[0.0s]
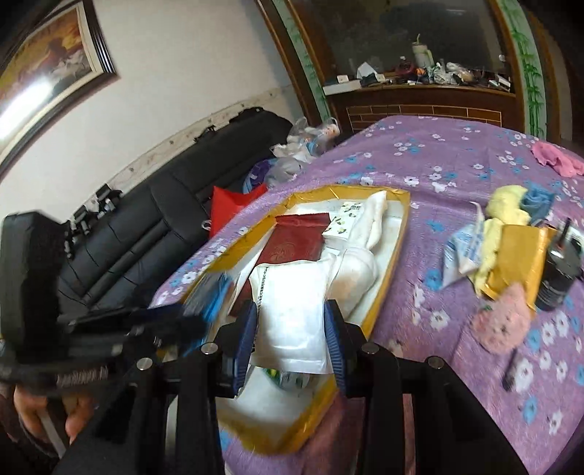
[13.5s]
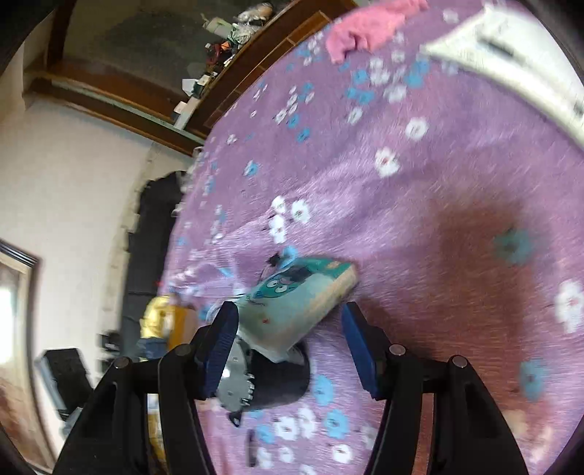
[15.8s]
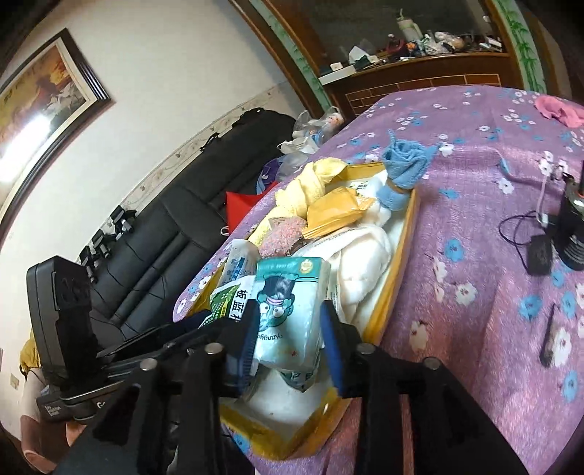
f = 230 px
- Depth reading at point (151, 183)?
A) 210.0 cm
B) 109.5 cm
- B
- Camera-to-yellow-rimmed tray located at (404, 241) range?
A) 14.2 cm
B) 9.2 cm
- A
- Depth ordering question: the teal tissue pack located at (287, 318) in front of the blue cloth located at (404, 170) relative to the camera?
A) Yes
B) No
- A
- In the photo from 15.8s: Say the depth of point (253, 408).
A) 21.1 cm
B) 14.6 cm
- B
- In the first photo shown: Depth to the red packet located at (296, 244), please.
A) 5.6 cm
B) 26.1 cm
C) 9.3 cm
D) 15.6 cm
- B
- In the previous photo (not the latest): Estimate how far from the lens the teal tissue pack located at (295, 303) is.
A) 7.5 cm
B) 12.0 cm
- B
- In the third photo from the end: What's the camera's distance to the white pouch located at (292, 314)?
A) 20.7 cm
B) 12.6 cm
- B
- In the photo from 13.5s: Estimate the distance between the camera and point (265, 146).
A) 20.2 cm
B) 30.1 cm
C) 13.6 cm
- B
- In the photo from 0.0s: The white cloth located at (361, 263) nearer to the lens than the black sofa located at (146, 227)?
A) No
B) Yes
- B
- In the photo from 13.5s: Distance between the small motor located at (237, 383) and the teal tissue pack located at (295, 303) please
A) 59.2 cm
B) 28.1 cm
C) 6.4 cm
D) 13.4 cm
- C
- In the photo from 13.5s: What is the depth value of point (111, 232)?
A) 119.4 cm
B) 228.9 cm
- A
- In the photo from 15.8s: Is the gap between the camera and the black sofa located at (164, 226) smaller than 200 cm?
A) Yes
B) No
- A
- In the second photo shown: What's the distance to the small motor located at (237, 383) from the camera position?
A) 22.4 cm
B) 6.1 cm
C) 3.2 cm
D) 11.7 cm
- D
